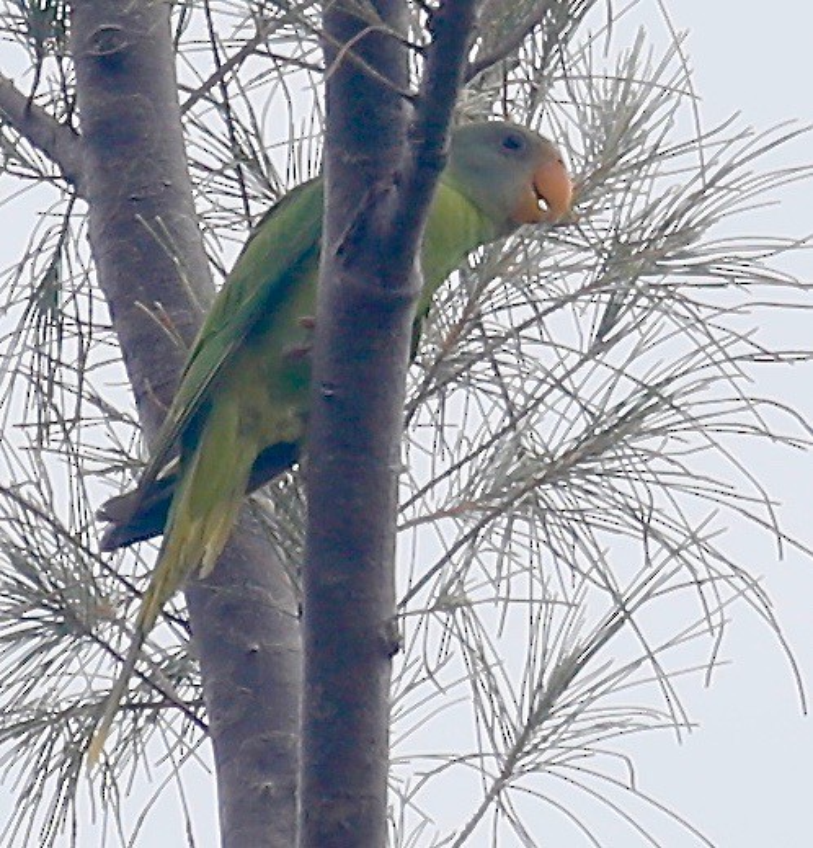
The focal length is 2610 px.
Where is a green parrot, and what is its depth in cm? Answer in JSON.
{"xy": [275, 366], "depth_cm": 118.9}
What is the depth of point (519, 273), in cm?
112.0
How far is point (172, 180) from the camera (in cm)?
114.7
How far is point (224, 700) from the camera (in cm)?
105.1
